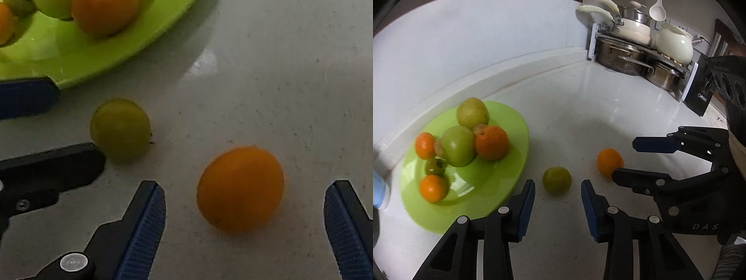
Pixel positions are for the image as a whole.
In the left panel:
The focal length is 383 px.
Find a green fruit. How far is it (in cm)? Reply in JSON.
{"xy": [120, 129], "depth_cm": 16.2}
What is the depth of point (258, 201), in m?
0.136
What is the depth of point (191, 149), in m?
0.178
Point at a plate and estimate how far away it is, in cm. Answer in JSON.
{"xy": [177, 7], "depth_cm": 21.7}
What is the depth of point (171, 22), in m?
0.208
